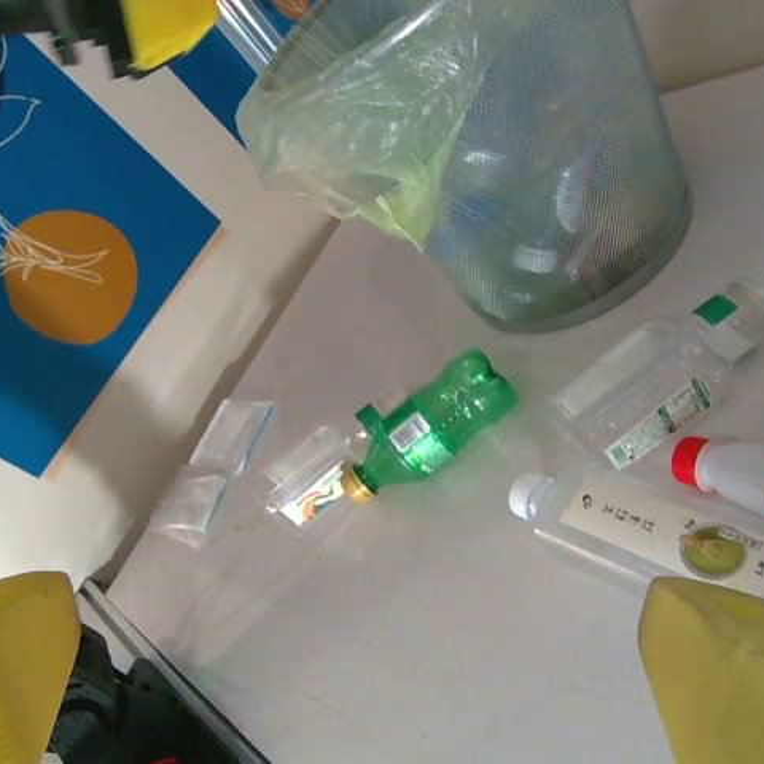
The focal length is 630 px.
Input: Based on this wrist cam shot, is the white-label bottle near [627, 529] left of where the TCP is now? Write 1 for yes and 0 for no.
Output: 0
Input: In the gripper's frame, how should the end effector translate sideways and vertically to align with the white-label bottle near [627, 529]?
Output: right by 14.5 centimeters, then down by 14.8 centimeters
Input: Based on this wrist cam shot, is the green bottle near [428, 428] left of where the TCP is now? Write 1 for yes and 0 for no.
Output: 0
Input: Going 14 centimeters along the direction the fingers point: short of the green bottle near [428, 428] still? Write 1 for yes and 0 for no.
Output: 1
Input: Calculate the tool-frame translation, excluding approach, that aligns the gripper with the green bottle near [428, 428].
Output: right by 5.7 centimeters, then down by 18.1 centimeters
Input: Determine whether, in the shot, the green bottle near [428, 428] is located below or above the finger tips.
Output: above
